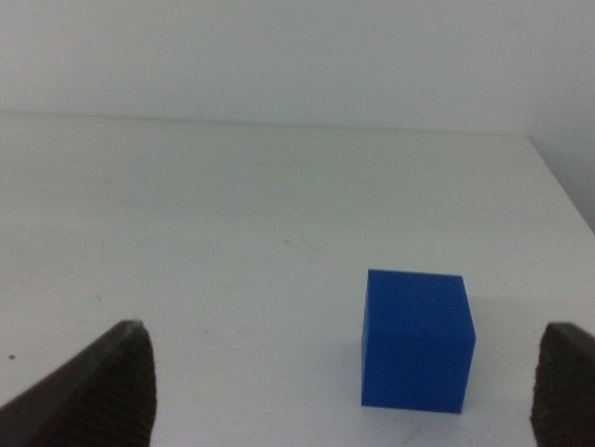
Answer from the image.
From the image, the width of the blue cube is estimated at 5 cm.
